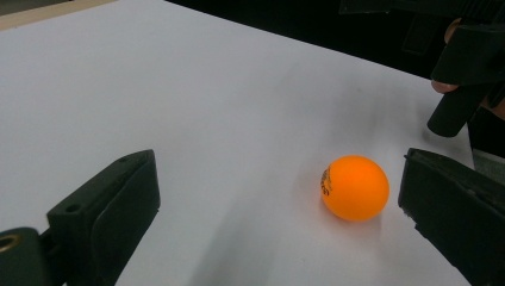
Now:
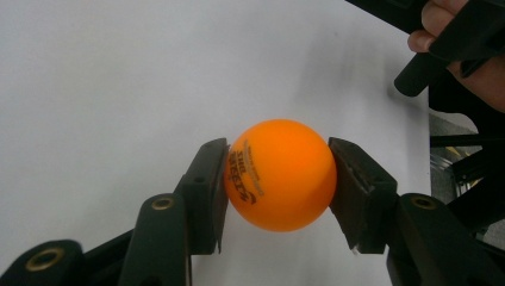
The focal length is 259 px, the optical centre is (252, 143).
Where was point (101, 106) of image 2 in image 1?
hidden
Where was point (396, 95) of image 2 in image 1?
[432, 138]
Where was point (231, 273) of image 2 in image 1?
out of view
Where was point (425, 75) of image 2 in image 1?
[459, 114]
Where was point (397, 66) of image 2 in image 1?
[428, 109]
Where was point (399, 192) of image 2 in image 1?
hidden
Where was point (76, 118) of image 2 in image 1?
hidden
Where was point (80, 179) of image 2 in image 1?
hidden
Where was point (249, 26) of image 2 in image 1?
[280, 87]
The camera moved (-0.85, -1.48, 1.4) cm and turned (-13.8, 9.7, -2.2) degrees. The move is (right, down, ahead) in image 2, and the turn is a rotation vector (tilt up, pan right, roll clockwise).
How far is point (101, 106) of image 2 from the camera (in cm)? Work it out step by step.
In image 1: hidden, so can't triangulate
Depth by eye ≈ 15.4 cm
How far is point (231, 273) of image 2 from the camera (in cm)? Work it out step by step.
In image 1: out of view, so can't triangulate
Depth by eye ≈ 12.7 cm
